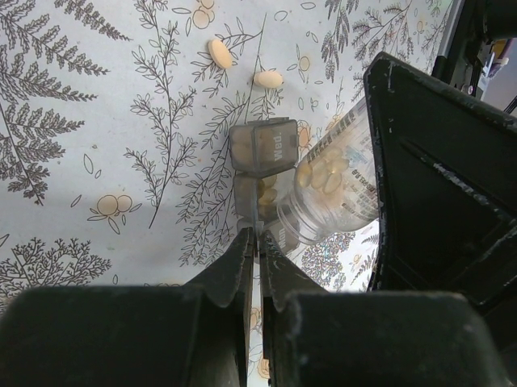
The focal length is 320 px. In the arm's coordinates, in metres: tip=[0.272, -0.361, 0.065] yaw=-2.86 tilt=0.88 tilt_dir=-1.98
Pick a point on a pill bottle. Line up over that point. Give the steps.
Pill bottle: at (331, 199)
Spot straight below the gripper: (204, 212)
Offset right in the picture ≈ 0.034 m
Offset up in the picture ≈ 0.017 m
Picture right, in the arm's axes = (cos(yaw), sin(yaw)) = (cos(-2.86), sin(-2.86)) = (-0.961, -0.278)
Picture up, in the arm's axes = (-sin(yaw), cos(yaw)) = (0.278, -0.961)
Move = offset right × picture right + offset up × picture up = 0.034 × (-0.961, -0.278) + 0.017 × (0.278, -0.961) = (-0.028, -0.026) m
New position = tip + move = (0.272, -0.361) + (-0.028, -0.026) = (0.244, -0.387) m
Distance to move = √((-0.028)² + (-0.026)²) = 0.038 m
Lined up already (within 0.02 m)? 0.038 ≥ 0.02, so no
